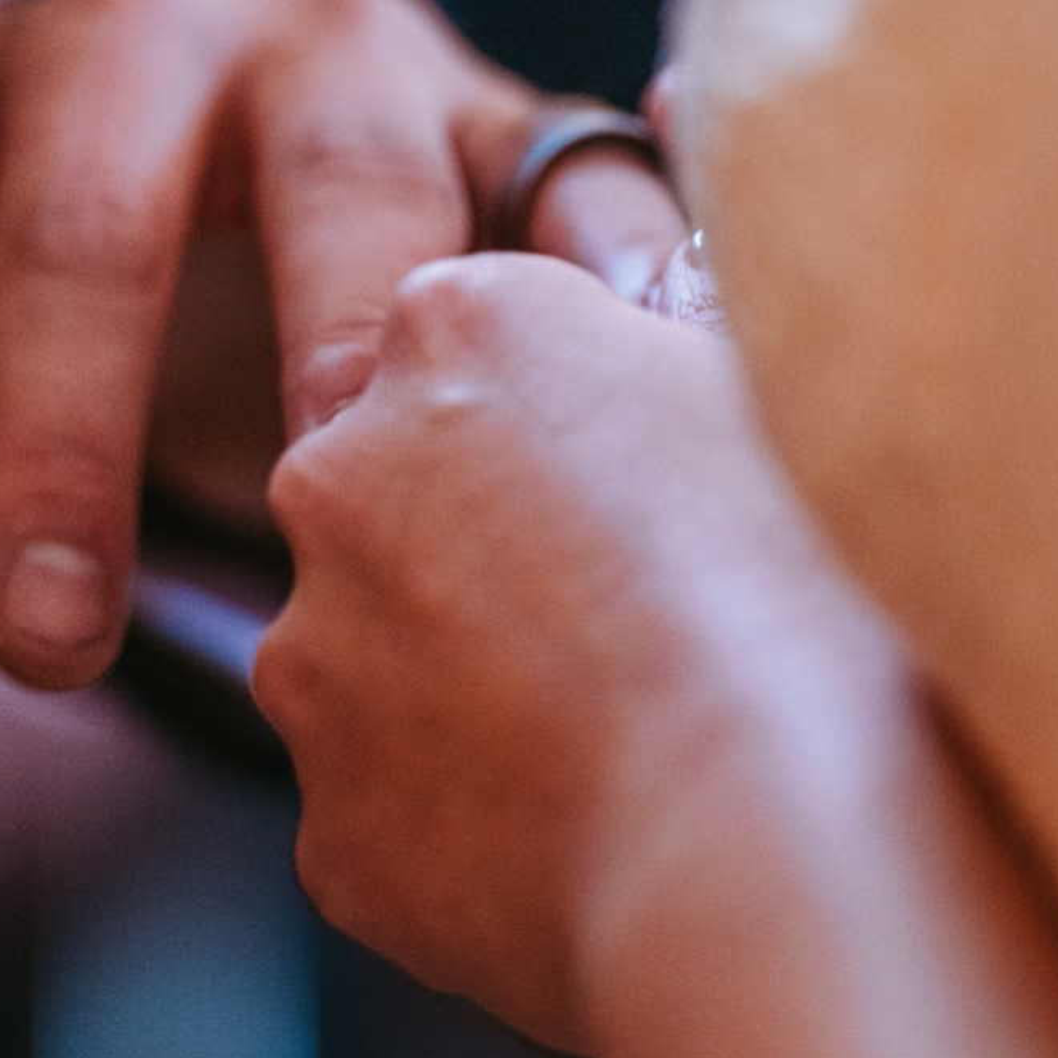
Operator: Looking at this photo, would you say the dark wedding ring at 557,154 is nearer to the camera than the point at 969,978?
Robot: Nope.
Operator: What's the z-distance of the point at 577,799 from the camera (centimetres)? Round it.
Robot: Around 20 centimetres.
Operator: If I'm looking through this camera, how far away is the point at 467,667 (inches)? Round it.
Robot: Around 9 inches.
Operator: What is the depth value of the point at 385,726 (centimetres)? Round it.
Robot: Around 23 centimetres.
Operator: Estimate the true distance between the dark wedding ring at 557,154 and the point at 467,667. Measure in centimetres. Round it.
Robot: Around 8 centimetres.
